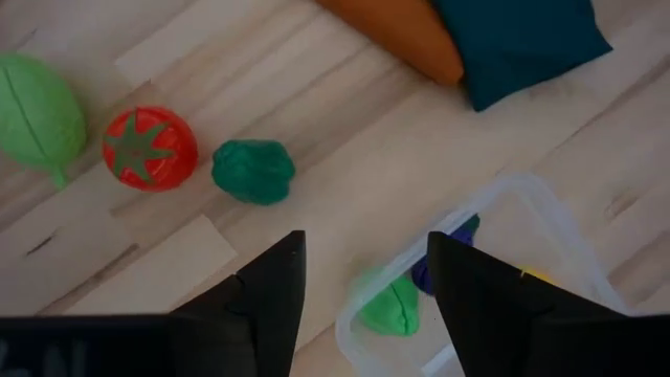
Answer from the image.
Operator: Is the red tomato at pixel (150, 147) neither left of the centre nor in the exact middle of the photo?
Robot: no
Operator: Would the left-right distance between the green ball-shaped toy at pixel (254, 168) and the red tomato at pixel (150, 147) start shrinking if the green ball-shaped toy rolled toward the left of the picture?
Robot: yes
Operator: To slide the light green toy fruit at pixel (43, 126) until it touches the green ball-shaped toy, which way, left or right, must the light green toy fruit at pixel (43, 126) be pushed as seen in the image?
Robot: right
Operator: Going to the light green toy fruit at pixel (43, 126) and then back again, does the gripper move leftward first, in the camera's view?
Robot: yes
